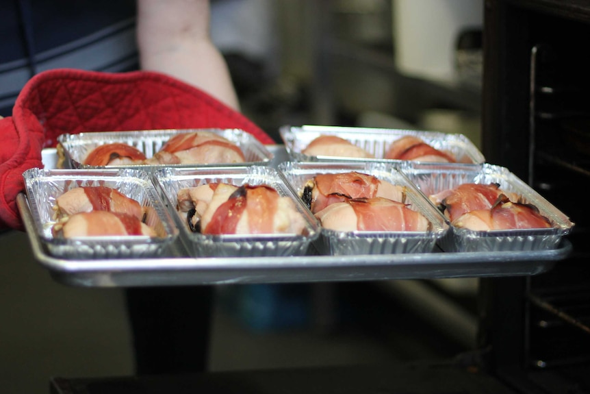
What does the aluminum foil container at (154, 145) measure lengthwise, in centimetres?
21.6
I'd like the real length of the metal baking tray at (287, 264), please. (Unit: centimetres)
41.0
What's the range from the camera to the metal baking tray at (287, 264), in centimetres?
83.3
